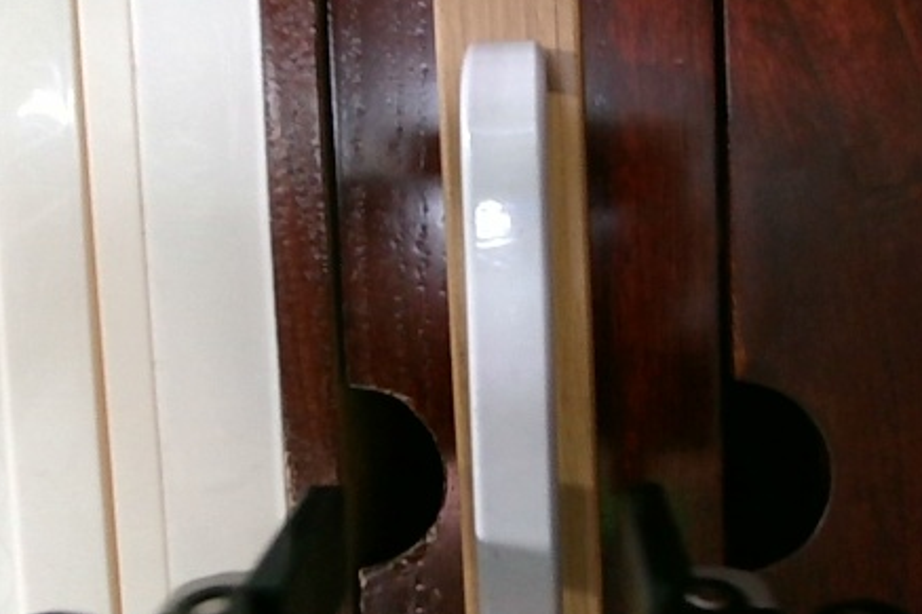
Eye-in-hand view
If you pan a magnifier upward starting at the photo's bottom edge, which of the dark half-round notch or the white loop handle does it pass over first?
Answer:
The dark half-round notch
After rotating the image 180 degrees, would the dark half-round notch be shown lower than the white loop handle?
Answer:
No
